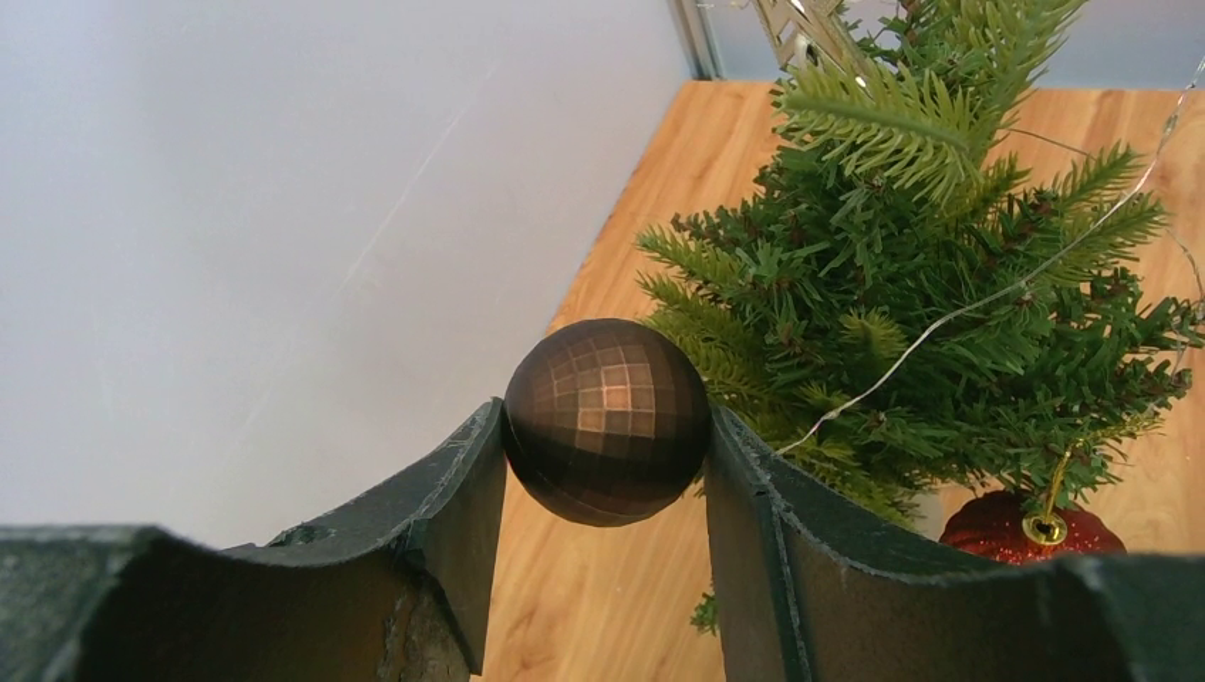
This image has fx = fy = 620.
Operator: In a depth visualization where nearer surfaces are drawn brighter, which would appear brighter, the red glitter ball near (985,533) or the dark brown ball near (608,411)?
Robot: the dark brown ball
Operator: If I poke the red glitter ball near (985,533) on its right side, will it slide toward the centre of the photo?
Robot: yes
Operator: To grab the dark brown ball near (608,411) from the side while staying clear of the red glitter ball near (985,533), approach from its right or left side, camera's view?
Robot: left
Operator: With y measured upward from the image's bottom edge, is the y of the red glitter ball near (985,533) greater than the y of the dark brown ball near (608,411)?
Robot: no
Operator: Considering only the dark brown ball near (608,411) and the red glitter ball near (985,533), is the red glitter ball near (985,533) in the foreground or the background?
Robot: the background
